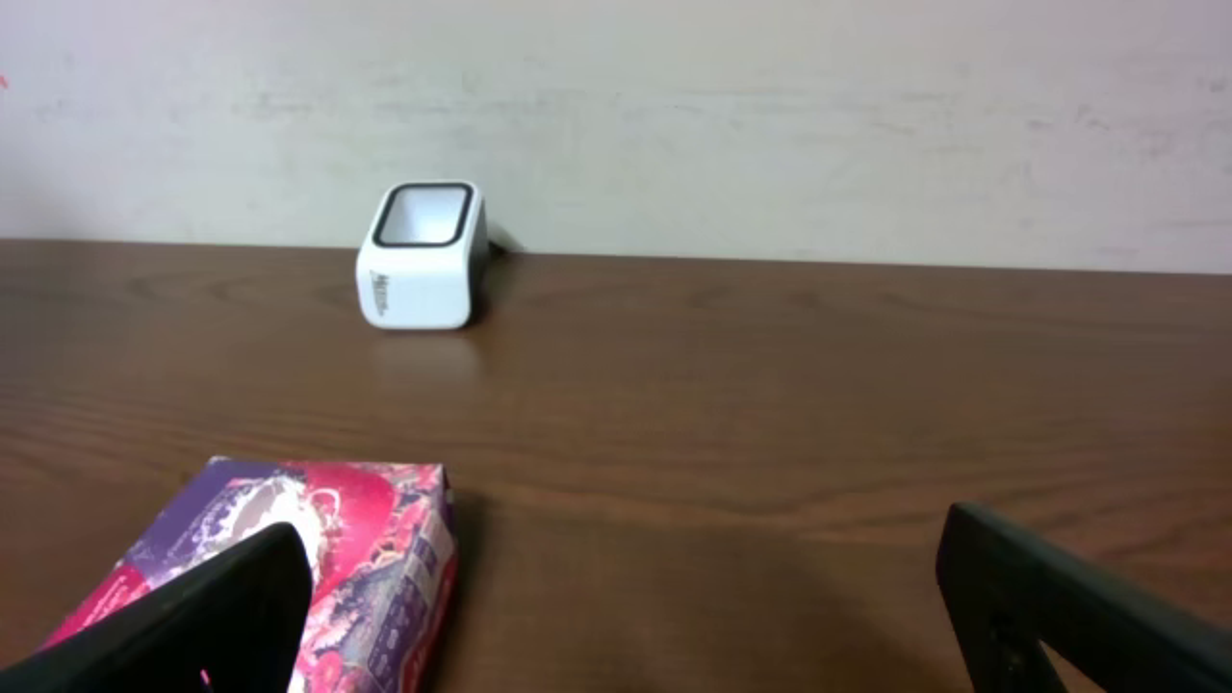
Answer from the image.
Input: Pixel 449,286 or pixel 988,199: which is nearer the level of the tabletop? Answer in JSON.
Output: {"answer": "pixel 449,286"}
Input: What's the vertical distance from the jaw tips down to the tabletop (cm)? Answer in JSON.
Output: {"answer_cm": 17}
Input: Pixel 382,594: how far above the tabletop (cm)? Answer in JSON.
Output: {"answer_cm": 6}
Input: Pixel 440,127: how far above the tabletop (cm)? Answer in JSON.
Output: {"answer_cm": 12}
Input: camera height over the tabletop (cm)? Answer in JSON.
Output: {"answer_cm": 25}
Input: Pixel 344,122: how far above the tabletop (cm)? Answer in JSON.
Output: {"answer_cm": 12}
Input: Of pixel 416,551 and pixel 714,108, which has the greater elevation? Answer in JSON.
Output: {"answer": "pixel 714,108"}
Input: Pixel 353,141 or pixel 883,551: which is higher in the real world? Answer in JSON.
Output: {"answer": "pixel 353,141"}
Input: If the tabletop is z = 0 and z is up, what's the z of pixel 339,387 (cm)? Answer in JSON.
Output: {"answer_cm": 0}
